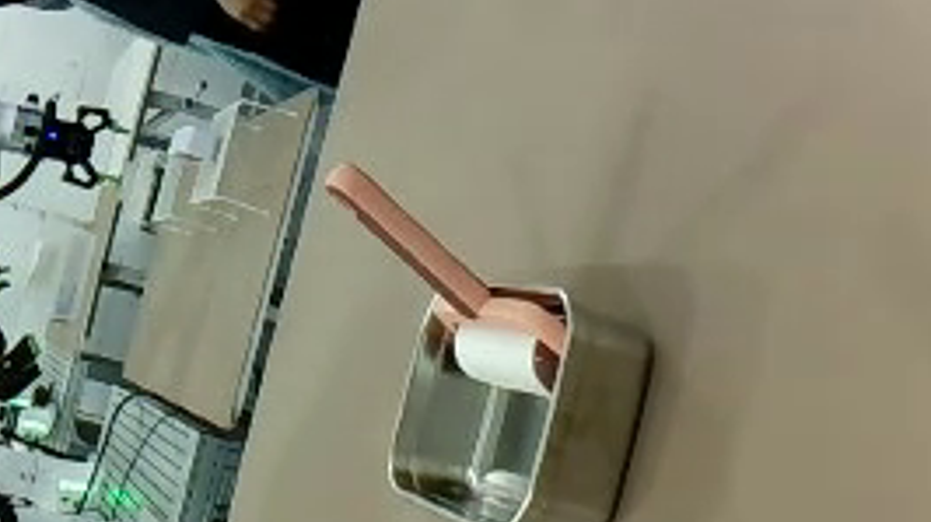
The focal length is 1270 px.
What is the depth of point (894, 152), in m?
0.48
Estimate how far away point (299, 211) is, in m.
2.06
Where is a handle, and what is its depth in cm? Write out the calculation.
Location: (404, 232)
Endpoints: (335, 173), (482, 307)
Apparent size = √((482 - 335)² + (307 - 173)²) = 199 px
Real size ≈ 10.6 cm
Distance = focal length × real size / apparent size = 1270 × 10.6 / 199 = 67.6 cm
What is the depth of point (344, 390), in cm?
102.7
